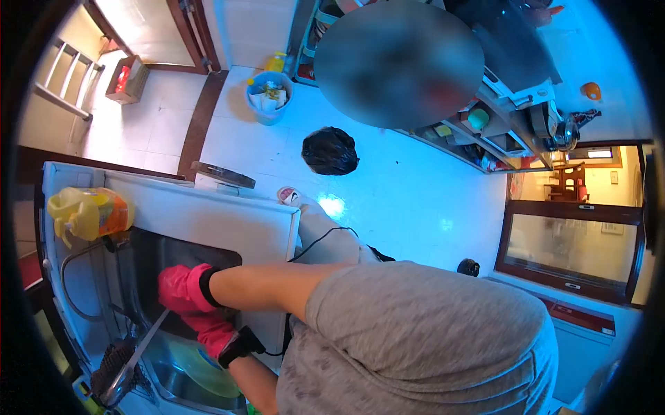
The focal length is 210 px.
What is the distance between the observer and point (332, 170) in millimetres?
1210

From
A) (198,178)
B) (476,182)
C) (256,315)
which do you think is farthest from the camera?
(476,182)

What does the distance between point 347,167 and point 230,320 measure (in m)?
0.983

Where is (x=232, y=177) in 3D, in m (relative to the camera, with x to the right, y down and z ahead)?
(-0.435, -0.101, 0.799)

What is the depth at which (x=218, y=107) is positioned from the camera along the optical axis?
103.7 cm

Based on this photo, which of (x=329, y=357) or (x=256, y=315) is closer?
(x=329, y=357)

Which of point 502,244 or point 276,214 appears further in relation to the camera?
point 502,244

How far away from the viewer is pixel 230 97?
3.437 feet

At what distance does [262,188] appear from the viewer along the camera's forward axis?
117.9 cm

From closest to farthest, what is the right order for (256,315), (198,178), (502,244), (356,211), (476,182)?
1. (256,315)
2. (198,178)
3. (356,211)
4. (476,182)
5. (502,244)

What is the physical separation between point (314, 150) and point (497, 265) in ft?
8.026

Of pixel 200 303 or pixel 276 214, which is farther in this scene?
pixel 276 214

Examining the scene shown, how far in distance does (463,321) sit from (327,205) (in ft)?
3.934

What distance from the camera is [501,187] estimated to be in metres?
1.845

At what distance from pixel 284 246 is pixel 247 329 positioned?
217 millimetres

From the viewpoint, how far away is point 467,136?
1181 millimetres

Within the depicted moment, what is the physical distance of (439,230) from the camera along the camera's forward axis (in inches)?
64.97

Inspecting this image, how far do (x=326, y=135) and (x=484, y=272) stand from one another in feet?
7.371

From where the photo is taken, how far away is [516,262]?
1780 millimetres

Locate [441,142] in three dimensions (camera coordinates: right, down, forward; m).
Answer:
(0.826, -0.472, 1.497)

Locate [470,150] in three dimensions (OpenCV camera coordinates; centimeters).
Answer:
(111.4, -43.2, 150.0)

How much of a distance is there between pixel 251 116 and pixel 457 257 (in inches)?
80.26

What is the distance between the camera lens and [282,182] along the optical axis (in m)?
1.207
